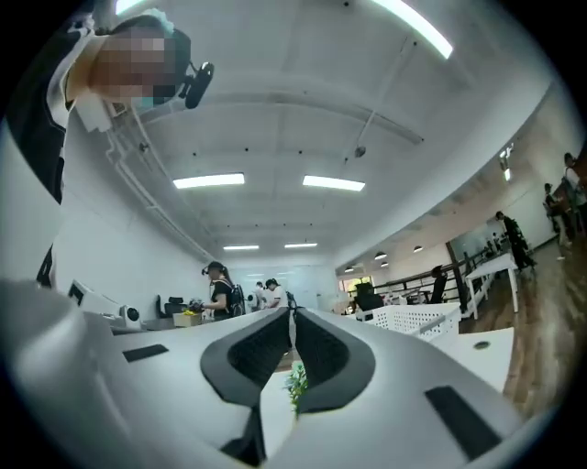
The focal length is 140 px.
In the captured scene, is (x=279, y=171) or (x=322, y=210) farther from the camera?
(x=322, y=210)

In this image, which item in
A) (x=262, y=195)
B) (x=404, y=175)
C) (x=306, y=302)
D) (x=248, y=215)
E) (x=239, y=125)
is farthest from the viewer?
(x=306, y=302)

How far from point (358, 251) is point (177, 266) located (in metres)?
5.707

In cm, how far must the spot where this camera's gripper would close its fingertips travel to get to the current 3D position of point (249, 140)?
284.9

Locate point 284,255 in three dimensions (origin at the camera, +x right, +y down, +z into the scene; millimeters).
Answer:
(-406, 765, 5894)

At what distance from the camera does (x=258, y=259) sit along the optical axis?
5.614 m

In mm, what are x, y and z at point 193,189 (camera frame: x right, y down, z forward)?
(-2537, -1228, 2936)

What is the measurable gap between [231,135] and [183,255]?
3757 millimetres

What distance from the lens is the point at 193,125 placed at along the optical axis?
5.323ft

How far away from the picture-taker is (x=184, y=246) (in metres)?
3.758

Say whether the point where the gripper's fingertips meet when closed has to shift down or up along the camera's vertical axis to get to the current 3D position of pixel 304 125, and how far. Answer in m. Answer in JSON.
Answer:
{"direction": "up", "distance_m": 1.985}

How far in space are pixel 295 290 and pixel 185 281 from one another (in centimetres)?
397.9

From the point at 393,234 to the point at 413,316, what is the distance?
11.292ft

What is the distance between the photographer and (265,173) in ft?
9.596

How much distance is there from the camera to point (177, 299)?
7.760ft

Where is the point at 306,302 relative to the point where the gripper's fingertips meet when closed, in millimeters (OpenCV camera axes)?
(517, 2595, 5151)

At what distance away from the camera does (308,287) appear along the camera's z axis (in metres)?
5.532

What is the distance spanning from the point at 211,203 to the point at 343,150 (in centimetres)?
365.5

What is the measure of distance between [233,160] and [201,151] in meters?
0.669

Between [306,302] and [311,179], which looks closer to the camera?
[311,179]

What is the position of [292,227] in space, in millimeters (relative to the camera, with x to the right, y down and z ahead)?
(-82, -389, 5419)

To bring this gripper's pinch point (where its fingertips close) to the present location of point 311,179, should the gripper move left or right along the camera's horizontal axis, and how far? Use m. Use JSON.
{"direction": "right", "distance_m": 0.291}

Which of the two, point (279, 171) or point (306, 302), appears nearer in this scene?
point (279, 171)

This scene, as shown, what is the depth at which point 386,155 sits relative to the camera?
2478mm

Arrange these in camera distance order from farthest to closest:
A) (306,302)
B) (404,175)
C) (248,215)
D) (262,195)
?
(306,302), (248,215), (262,195), (404,175)

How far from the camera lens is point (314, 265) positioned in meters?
5.949

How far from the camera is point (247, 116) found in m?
1.726
